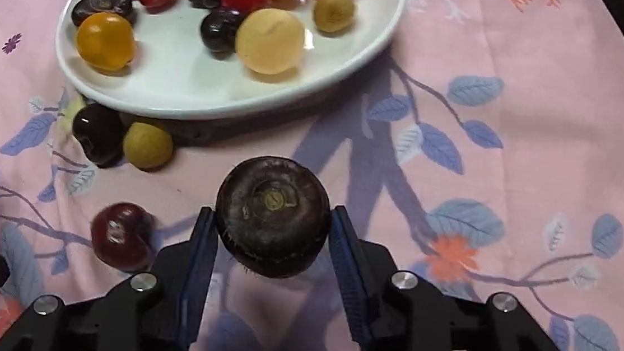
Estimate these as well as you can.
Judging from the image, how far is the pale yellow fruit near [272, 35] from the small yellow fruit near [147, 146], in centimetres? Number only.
8.5

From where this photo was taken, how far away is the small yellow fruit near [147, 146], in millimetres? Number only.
164

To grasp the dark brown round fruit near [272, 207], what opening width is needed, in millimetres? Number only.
41

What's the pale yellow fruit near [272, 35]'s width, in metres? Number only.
0.037

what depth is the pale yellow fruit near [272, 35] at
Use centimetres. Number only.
17.4

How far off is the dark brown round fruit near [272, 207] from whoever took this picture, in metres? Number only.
0.113

